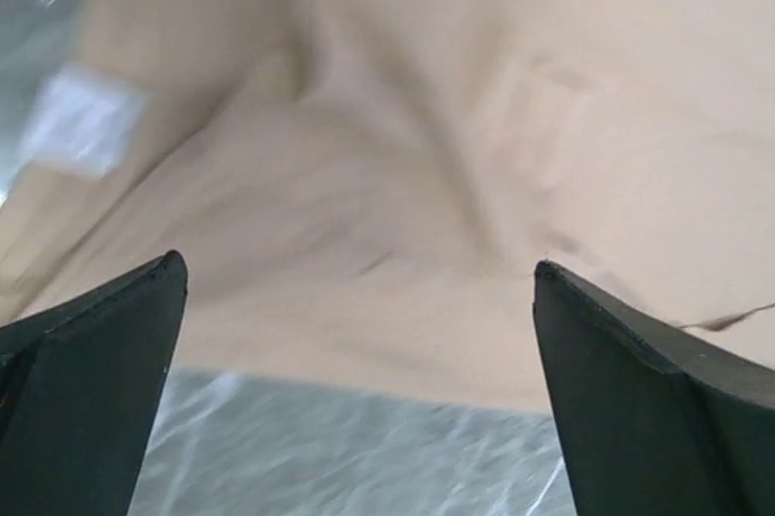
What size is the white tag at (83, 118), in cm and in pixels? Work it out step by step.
Actual span ≈ 3.7 cm
Opposite edges: (65, 169), (100, 76)
Span in the image = sqrt((100 - 65)^2 + (169 - 76)^2) = 99 px
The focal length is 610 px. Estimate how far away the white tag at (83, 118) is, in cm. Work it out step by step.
Distance from the camera = focal length * actual span / span in the image = 610 * 3.7 / 99 = 22.8 cm
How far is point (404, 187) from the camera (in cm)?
28.8
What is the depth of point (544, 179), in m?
0.323
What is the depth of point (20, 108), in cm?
21.1
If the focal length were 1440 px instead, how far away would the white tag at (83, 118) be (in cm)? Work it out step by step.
Distance from the camera = focal length * actual span / span in the image = 1440 * 3.7 / 99 = 53.8 cm
